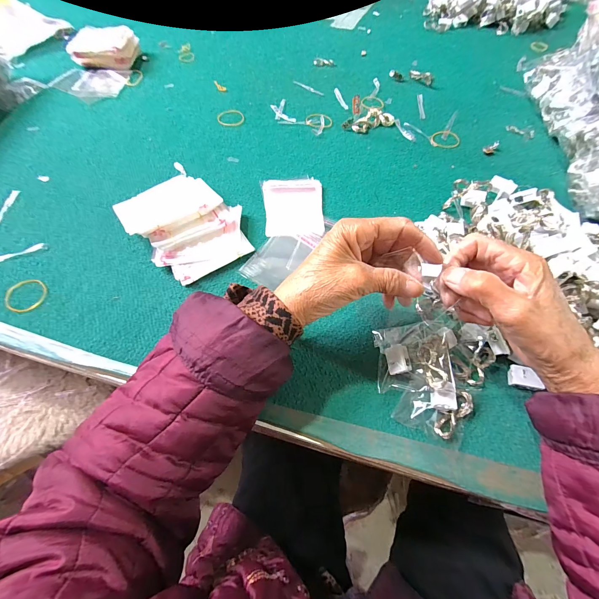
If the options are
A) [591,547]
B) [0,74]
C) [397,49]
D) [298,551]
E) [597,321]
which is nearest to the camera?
[591,547]

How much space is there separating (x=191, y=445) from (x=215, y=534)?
0.210 meters

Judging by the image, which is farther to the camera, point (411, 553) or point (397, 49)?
point (397, 49)

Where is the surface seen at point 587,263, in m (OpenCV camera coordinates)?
(0.292, -0.036, 0.296)

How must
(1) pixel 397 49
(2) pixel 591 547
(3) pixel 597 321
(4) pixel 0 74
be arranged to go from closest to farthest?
1. (2) pixel 591 547
2. (3) pixel 597 321
3. (4) pixel 0 74
4. (1) pixel 397 49

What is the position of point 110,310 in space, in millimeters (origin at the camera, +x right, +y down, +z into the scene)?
(-212, 12, 328)

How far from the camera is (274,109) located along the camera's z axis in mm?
498

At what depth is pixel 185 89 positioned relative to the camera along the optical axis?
53.5cm

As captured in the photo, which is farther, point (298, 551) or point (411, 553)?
point (411, 553)

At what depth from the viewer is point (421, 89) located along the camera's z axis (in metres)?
0.531

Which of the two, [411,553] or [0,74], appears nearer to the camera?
[411,553]

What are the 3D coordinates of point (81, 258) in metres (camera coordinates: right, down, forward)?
(-0.268, -0.051, 0.361)

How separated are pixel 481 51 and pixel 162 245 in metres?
0.733

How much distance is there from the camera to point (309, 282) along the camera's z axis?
0.733 feet

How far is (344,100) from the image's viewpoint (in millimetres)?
514

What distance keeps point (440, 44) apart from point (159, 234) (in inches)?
27.38

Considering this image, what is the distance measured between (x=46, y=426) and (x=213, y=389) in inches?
15.90

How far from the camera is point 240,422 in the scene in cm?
24.1

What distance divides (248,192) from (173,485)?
35.2 centimetres

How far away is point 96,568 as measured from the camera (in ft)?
0.558

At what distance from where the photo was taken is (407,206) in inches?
15.86

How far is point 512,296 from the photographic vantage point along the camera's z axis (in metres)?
0.205

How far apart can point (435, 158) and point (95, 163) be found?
516 millimetres
